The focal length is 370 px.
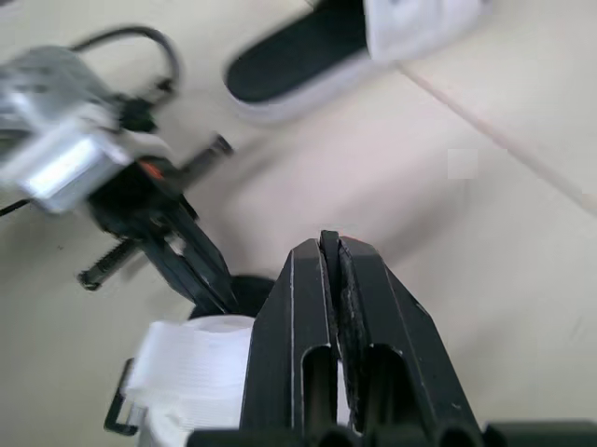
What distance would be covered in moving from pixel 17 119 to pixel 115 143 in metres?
0.10

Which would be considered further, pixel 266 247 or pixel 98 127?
pixel 266 247

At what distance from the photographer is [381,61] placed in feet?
0.96

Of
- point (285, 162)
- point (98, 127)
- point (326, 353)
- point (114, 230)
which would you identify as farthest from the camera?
point (285, 162)

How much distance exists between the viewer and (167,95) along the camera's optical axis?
0.17 meters

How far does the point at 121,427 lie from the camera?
171 mm

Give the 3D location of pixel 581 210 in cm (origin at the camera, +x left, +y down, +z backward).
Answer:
(-18.0, -1.1, -22.9)

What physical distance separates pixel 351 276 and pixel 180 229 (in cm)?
16.0

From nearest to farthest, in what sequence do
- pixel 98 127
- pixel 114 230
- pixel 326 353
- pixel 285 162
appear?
pixel 326 353 → pixel 98 127 → pixel 114 230 → pixel 285 162

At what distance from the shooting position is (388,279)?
0.248 ft

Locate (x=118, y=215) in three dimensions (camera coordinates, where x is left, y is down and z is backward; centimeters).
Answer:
(9.6, -0.6, -19.5)

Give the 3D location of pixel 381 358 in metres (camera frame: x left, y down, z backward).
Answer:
(-0.014, 0.023, -0.063)

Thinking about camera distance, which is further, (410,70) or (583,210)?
(410,70)

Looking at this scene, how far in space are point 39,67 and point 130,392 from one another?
0.19 m

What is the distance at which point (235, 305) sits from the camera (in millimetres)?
212

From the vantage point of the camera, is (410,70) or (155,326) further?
(410,70)

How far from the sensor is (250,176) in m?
0.28

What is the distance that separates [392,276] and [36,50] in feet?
0.85

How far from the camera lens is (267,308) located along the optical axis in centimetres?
7.1

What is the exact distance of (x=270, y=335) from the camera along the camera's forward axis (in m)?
0.07

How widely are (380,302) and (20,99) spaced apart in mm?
241

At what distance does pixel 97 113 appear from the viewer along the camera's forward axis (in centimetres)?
15.6

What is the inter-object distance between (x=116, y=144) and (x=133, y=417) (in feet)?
0.41
